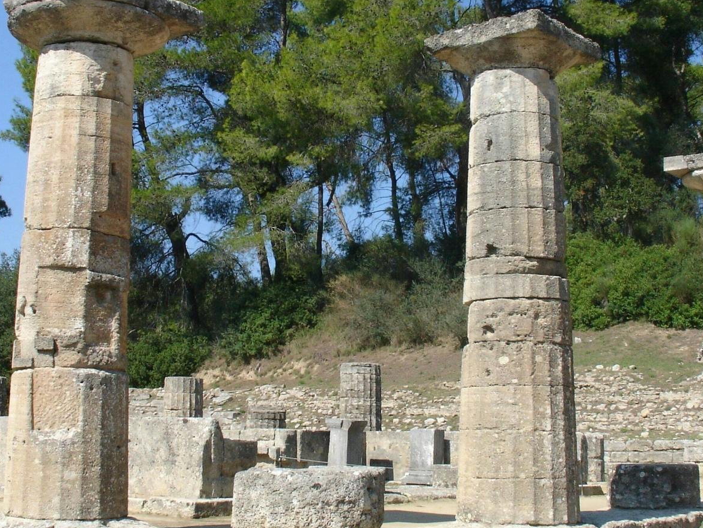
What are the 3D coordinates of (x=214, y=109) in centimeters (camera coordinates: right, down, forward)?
(-407, -459, 3097)

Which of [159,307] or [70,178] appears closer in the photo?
[70,178]

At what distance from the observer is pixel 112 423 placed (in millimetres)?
7343

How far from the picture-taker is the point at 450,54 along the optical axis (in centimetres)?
855

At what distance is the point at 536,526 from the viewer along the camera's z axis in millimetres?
7577

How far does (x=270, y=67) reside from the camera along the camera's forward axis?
94.0 ft

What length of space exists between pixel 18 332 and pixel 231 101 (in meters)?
22.0

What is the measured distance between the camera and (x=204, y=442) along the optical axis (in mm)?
10910

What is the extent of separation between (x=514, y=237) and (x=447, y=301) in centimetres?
1916

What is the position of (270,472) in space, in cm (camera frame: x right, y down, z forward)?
(-48, 124, 617)

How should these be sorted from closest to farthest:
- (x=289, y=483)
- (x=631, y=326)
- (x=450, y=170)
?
1. (x=289, y=483)
2. (x=631, y=326)
3. (x=450, y=170)

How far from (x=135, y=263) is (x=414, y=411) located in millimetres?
11120

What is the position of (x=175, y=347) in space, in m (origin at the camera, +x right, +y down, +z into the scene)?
(-5.17, 2.45, 30.47)

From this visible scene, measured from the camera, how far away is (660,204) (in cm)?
2813

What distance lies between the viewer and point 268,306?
30.1m

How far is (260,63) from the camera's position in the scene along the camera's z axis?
95.1ft

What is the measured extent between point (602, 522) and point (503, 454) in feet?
4.39

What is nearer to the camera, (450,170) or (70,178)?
(70,178)

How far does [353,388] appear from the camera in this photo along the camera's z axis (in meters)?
20.5

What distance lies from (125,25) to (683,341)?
63.8ft

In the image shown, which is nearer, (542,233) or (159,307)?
(542,233)

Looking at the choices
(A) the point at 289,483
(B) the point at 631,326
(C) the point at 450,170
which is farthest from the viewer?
(C) the point at 450,170

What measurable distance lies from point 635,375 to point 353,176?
34.7 ft
